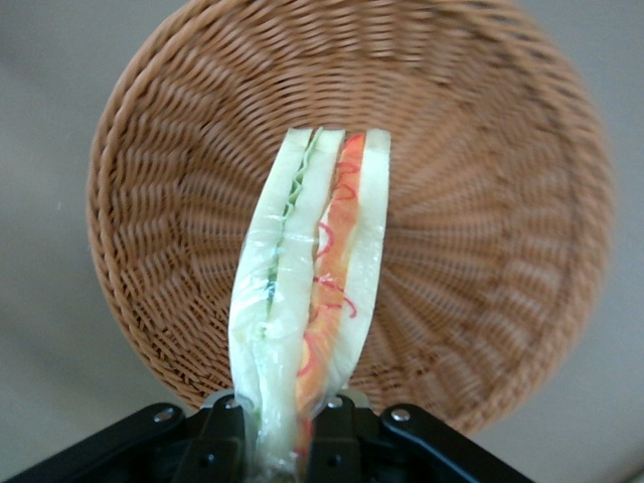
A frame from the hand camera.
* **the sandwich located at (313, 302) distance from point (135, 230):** 16.8 cm
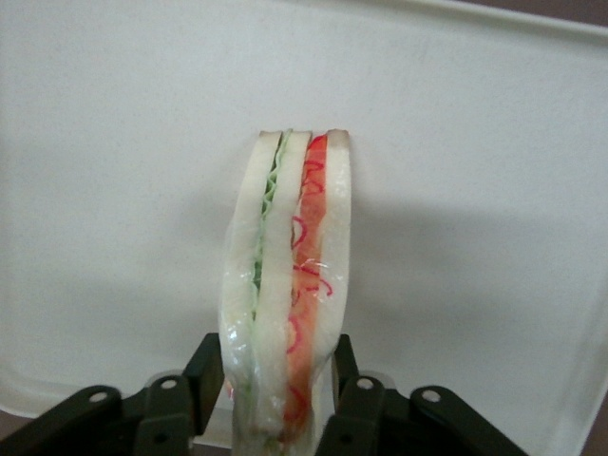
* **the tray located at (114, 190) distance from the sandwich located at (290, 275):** 12.6 cm
